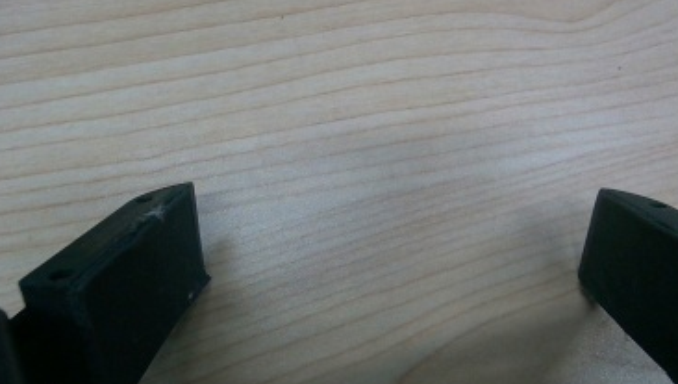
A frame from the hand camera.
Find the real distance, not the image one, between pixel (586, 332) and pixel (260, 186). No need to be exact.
about 0.10 m

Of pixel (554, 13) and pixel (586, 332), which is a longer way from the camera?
pixel (554, 13)

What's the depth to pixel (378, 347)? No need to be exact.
about 0.11 m

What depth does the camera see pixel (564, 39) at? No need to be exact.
about 0.13 m

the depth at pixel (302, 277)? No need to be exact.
about 0.11 m

